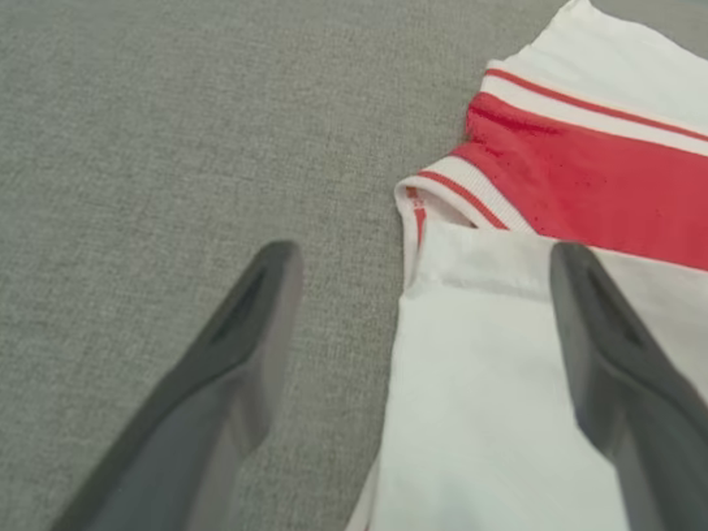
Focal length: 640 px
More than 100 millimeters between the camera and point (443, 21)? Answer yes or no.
yes
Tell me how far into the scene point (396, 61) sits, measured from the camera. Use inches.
10.4 inches
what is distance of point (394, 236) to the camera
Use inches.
7.9 inches
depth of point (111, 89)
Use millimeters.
231 millimeters
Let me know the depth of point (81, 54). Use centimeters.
24.3 centimeters
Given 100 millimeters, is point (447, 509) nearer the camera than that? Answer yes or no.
no
